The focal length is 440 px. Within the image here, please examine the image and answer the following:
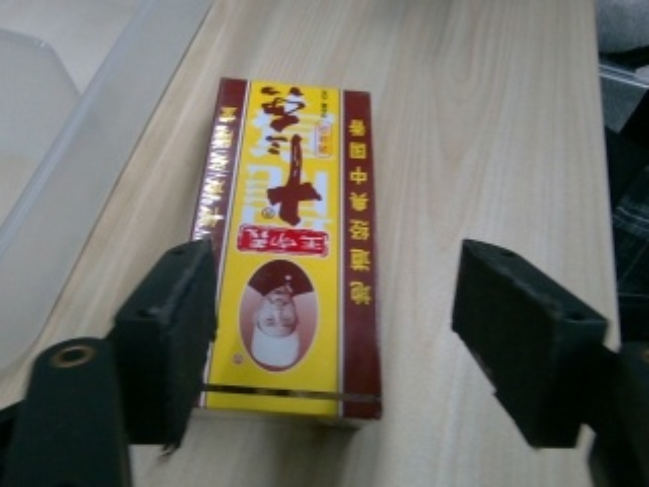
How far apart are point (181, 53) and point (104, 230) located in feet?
0.288

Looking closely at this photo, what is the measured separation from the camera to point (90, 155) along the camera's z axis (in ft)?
0.429

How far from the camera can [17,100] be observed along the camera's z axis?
13.1 centimetres

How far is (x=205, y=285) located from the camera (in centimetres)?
8.8

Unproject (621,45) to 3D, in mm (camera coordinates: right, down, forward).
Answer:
(894, -597, 1375)

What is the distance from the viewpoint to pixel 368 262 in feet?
0.453

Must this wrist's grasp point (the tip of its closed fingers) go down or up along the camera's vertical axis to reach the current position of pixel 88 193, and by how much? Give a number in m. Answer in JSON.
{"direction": "up", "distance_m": 0.024}

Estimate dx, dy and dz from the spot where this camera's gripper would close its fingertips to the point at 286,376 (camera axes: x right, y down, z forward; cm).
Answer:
(-1.3, 2.8, 0.5)

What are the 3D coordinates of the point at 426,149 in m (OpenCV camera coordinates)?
(0.044, -0.041, 0.196)

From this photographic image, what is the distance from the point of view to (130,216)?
0.529 ft

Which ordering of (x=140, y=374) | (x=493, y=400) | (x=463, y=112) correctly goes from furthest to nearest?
(x=463, y=112) → (x=493, y=400) → (x=140, y=374)

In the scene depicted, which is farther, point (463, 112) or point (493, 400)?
point (463, 112)

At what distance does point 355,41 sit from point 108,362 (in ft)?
0.676

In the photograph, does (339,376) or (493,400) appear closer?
(339,376)

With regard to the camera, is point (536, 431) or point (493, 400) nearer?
point (536, 431)

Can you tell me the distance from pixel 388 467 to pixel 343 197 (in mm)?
86

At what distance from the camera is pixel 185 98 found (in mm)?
191

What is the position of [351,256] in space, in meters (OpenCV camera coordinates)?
(0.008, 0.004, 0.138)

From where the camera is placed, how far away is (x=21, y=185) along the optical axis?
159 mm

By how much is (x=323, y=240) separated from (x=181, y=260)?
62 mm

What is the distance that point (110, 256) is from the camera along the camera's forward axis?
0.502 ft

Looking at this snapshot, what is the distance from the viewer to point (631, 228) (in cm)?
26.8

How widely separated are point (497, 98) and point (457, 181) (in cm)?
5.8

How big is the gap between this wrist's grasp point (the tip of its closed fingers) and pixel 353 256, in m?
0.025

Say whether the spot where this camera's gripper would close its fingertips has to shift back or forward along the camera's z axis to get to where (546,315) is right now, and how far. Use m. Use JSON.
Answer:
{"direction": "back", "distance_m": 0.041}

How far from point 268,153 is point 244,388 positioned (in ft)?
0.260

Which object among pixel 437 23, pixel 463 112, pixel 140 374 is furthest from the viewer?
pixel 437 23
